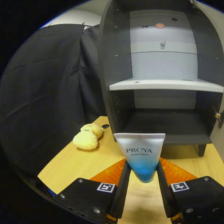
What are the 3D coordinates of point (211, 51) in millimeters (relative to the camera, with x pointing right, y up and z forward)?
(306, 262, 153)

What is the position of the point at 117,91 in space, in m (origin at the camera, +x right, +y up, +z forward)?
(0.016, 0.079, 0.336)

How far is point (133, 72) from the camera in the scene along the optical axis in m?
0.487

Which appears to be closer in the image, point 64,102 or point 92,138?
point 92,138

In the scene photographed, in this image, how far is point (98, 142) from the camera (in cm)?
53.2

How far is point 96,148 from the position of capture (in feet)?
1.586

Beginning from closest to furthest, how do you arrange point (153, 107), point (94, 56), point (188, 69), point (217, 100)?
point (217, 100) < point (188, 69) < point (153, 107) < point (94, 56)

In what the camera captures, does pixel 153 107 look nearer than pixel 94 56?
Yes

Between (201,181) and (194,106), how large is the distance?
53.2 cm

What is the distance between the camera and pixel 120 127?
14.35 inches

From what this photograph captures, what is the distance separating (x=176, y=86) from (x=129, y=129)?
23.9 centimetres

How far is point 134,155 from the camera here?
0.102 m

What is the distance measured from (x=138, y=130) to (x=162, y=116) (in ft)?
0.533

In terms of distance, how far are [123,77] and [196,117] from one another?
379 millimetres

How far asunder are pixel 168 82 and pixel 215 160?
0.407m

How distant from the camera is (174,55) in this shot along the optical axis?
0.355m

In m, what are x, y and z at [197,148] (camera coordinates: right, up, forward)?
(0.357, -0.188, 0.299)

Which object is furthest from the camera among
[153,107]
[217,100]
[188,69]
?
[153,107]

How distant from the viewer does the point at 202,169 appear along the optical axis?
197mm

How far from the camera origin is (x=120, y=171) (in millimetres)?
100

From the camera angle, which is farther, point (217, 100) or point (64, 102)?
point (64, 102)

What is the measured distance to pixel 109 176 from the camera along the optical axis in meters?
0.092

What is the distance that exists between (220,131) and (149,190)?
302 millimetres
